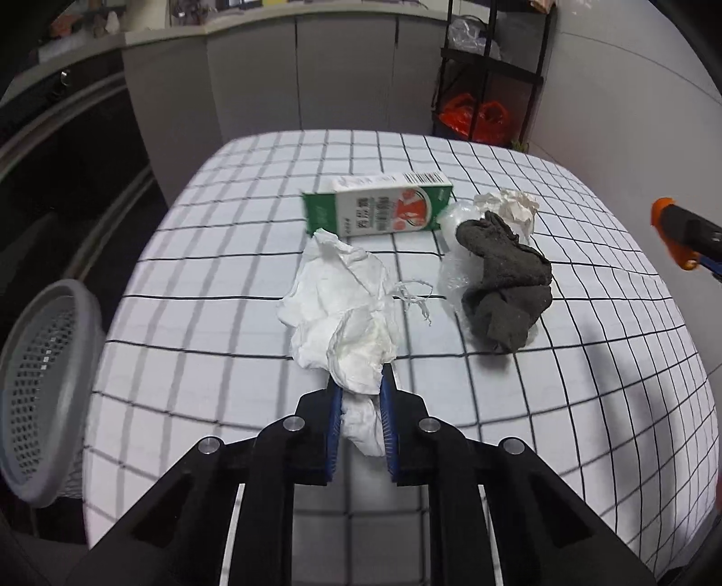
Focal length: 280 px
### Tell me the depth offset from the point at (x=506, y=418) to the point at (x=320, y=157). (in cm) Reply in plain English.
The point at (x=320, y=157) is 19.4 cm farther back.

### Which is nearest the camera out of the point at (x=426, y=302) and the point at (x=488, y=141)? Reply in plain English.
I'd say the point at (x=426, y=302).

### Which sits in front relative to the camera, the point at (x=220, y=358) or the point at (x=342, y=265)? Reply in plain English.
The nearer one is the point at (x=342, y=265).

